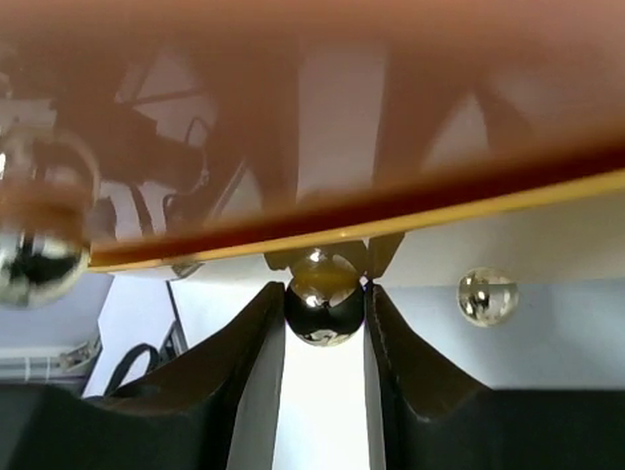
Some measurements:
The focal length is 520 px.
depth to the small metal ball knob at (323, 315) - 5.3 in.
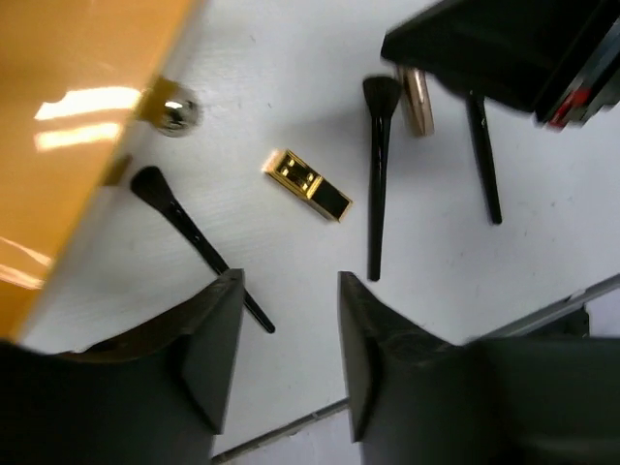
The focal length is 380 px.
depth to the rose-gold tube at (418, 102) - 13.7 in.
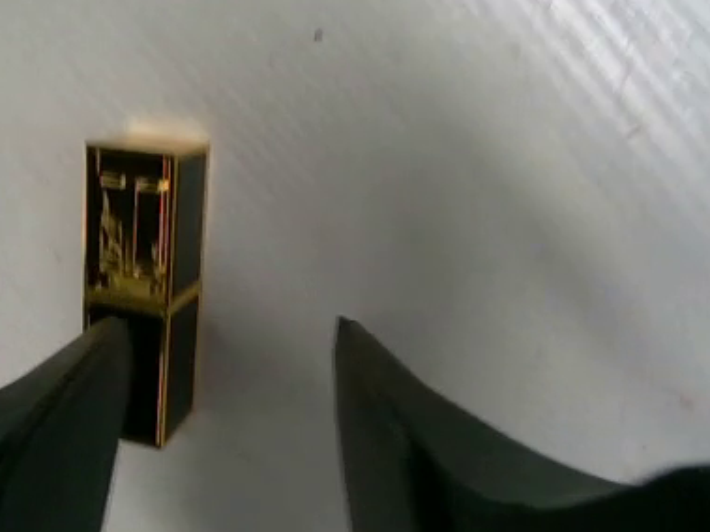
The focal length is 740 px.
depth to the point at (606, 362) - 6.9 in.
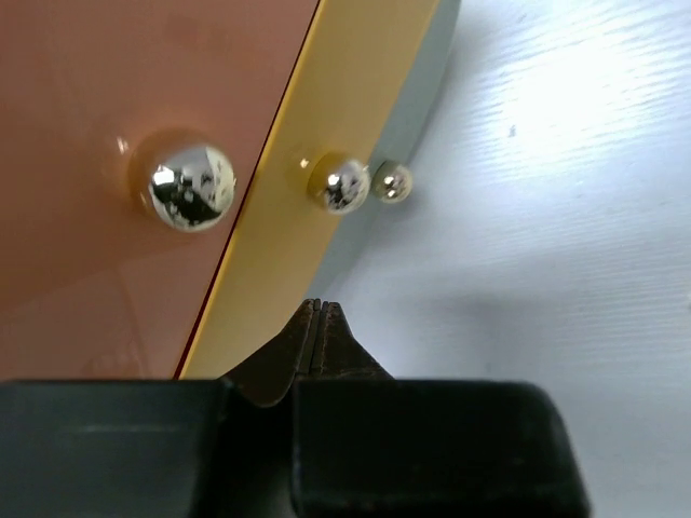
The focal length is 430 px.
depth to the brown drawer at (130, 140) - 3.7 in.
